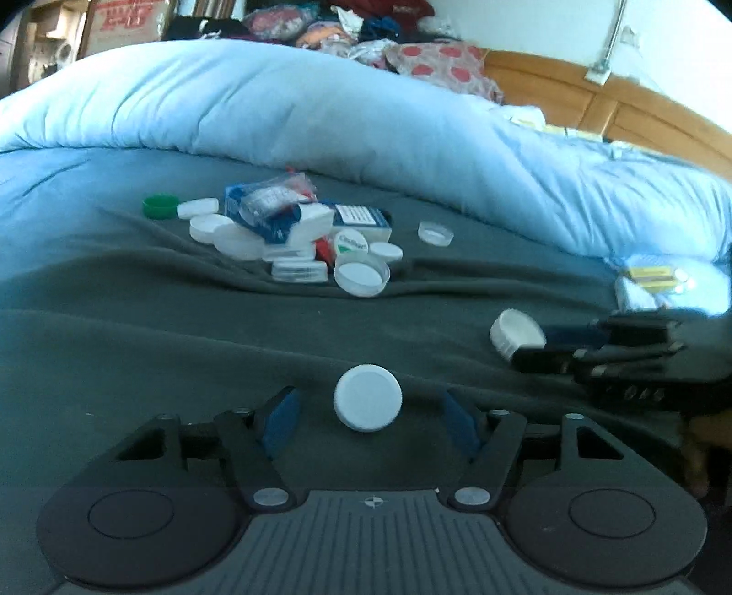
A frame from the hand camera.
Roughly how far is point x=376, y=423 from the smooth white cap at x=367, y=403 in the actual scene, in centimetres? Tell me briefly.
Around 0.9 cm, point to point.
Depth of point x=562, y=289 from the viewer, in centimetres? Tell me briefly.
Estimated at 36.0 cm.
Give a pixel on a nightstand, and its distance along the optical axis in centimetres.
This image doesn't seem to have a nightstand in it.
Camera distance of the green cap at x=160, y=206, in centimetres? Answer in a sentence.
I'd say 26.2 cm.
How far away from the viewer does point x=134, y=192 sit, in centimetres? Tell me briefly.
29.4 cm.
Find a dark grey blanket. Give the pixel, then the depth in centimetres.
x=137, y=348, 14.1 cm
